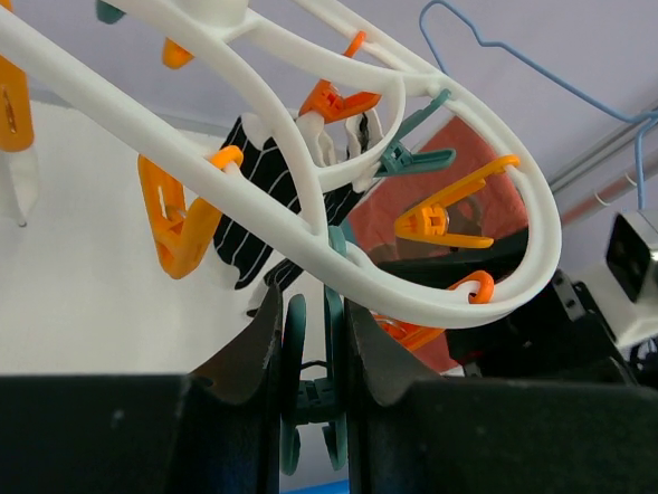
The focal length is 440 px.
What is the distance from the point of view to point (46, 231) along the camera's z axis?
43.5cm

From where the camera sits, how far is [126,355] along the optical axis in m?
0.41

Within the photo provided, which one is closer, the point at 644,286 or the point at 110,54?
the point at 644,286

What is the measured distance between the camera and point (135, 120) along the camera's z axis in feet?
0.34

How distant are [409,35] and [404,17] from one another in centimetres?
2.8

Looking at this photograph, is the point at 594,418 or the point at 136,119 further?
the point at 136,119

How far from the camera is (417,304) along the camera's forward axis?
120mm

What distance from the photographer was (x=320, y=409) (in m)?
0.11

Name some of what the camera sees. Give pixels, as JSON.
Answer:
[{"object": "hanger", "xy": [79, 76]}]

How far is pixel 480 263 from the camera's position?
0.30 metres

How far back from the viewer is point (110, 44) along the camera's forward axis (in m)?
0.49

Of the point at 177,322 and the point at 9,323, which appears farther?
the point at 177,322

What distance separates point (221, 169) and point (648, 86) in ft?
2.82

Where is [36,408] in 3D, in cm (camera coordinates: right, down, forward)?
(-2.2, 1.2, 3.2)

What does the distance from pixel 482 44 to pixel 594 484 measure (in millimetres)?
642

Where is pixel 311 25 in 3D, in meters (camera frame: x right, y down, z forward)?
(-0.021, -0.259, 0.508)

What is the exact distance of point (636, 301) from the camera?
24.6cm

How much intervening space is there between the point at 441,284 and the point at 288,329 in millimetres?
219
